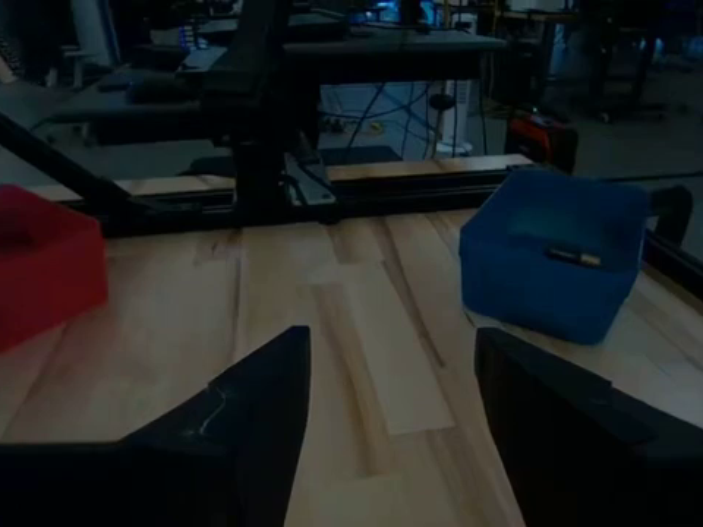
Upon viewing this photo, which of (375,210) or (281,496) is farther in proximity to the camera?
(375,210)

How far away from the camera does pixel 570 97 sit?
3937 mm

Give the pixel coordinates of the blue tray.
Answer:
(555, 251)

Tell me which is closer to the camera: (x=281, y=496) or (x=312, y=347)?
(x=281, y=496)

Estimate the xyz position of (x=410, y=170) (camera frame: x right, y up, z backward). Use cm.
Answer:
(8.4, 13.1, -67.1)

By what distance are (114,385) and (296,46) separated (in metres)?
0.680

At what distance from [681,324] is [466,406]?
0.203 m

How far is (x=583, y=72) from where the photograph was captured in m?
3.929

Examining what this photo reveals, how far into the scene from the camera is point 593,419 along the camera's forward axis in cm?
6.4

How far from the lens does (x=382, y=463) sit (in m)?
0.267

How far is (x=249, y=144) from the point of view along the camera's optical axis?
49.4 cm

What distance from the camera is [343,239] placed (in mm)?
507

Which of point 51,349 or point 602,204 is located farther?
point 602,204

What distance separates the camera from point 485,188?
0.580m

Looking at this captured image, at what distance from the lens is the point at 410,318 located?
0.385 meters

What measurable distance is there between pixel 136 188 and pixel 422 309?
0.424 meters

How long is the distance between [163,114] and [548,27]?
3818 millimetres

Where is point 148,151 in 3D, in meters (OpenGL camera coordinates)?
(-0.347, 0.192, -0.807)
